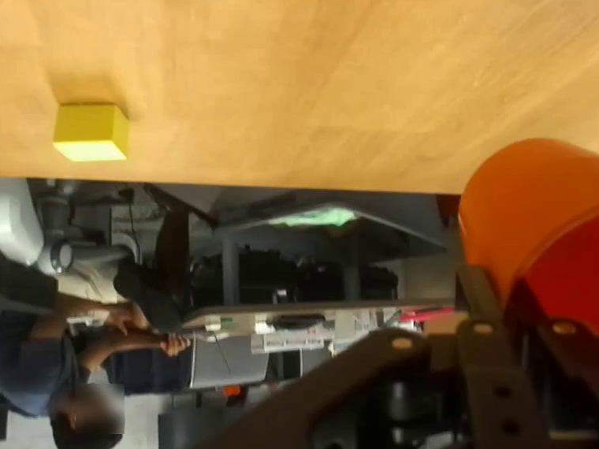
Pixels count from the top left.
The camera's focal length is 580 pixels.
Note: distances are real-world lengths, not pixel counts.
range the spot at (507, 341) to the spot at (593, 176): 60 mm
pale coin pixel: Pale coin not found
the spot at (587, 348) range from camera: 112 mm
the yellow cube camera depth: 374 mm
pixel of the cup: (584, 193)
